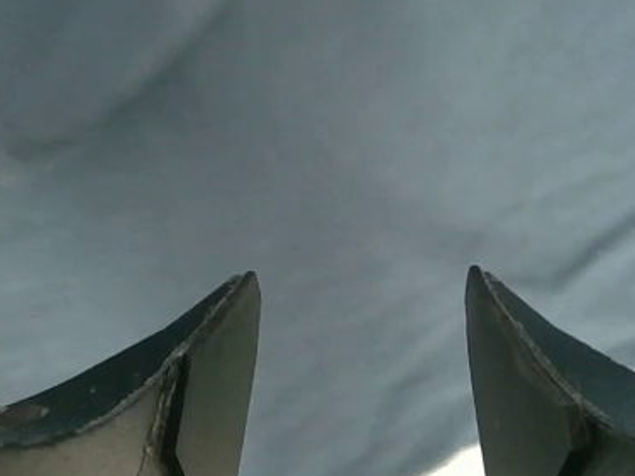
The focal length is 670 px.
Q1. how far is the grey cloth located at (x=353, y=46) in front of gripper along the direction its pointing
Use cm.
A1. about 7.6 cm

